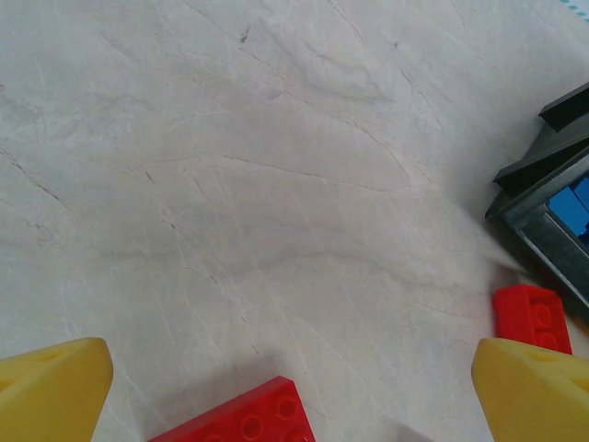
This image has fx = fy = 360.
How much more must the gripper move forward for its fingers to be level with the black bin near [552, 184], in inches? Still 4.5 inches.
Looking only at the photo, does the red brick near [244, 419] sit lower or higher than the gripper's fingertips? In the photo, the red brick near [244, 419] appears lower than the gripper's fingertips.
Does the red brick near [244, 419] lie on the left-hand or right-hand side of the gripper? That's left.
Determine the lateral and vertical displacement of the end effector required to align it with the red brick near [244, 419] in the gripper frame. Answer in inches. Shift 0.7 inches to the left and 2.4 inches down.
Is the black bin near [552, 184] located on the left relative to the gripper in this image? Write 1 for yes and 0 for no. 0
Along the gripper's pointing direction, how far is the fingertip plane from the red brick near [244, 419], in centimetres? Looks like 2.5 centimetres.
